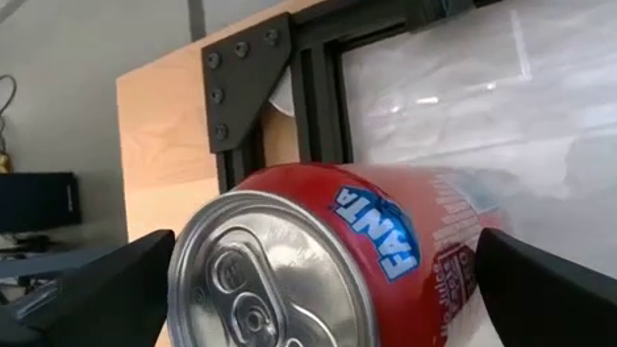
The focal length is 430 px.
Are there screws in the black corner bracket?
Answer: Yes
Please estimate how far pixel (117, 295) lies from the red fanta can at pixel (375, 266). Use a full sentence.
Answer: distance from pixel (117, 295) to the red fanta can at pixel (375, 266) is roughly 48 mm
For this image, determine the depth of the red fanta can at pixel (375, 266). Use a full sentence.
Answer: The distance from the camera to the red fanta can at pixel (375, 266) is 82 mm.
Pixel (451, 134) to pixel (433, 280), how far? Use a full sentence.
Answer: distance from pixel (451, 134) to pixel (433, 280) is roughly 102 mm
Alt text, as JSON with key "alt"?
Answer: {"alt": "A red Fanta can between two black gripper fingers, with a black frame and a wooden board behind it"}
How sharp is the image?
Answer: Slightly soft
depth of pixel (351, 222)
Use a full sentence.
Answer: The range from the camera to pixel (351, 222) is 85 mm.
